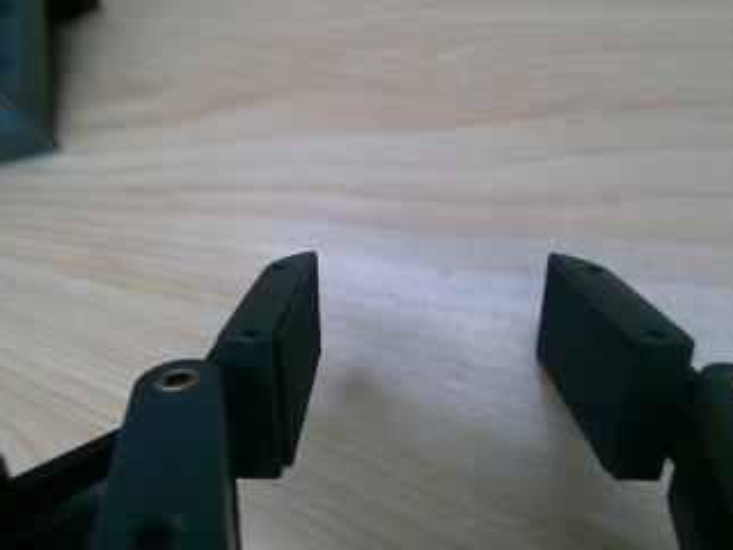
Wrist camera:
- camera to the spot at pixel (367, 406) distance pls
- 11.5cm
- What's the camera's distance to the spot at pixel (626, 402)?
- 6.9cm
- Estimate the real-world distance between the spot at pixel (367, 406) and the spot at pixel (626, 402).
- 6.0cm
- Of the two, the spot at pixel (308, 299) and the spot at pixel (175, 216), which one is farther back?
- the spot at pixel (175, 216)
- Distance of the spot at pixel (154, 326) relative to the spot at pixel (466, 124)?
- 10.7cm
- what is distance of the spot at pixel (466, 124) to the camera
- 14.8cm
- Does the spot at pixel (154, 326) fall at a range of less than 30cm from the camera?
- yes
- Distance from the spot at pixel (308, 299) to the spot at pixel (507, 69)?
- 10.9cm
